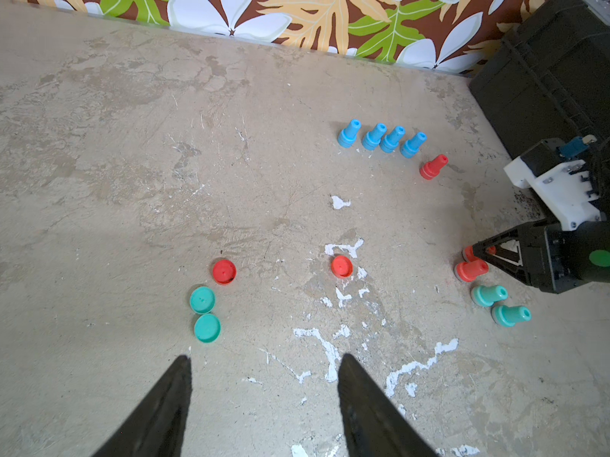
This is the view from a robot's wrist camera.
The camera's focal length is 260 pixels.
Left or right: which way must the jaws travel to line up with the teal stamps? Answer in JSON. -> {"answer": "right"}
how far is the teal stamps in front of gripper along the direction its pointing
Report lengths in millimetres. Answer in JSON. -> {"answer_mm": 198}
